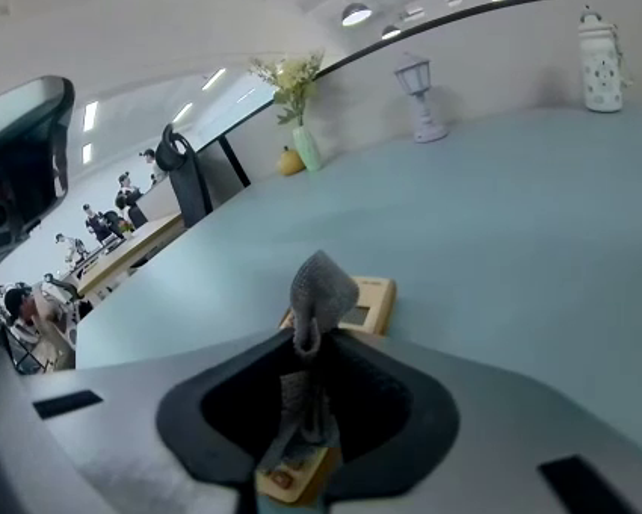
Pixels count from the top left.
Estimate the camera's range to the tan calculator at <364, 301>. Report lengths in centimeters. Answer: 15.9 centimeters or so.
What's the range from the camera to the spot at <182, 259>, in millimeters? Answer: The camera is 464 millimeters from the spot at <182, 259>.
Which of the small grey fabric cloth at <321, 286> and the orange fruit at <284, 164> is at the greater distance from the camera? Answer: The orange fruit is more distant.
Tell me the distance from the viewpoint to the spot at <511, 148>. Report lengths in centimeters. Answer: Roughly 25.9 centimeters.
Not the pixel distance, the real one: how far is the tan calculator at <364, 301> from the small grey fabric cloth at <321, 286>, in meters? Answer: Looks like 0.063 meters.
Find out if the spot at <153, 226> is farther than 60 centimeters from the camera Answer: yep
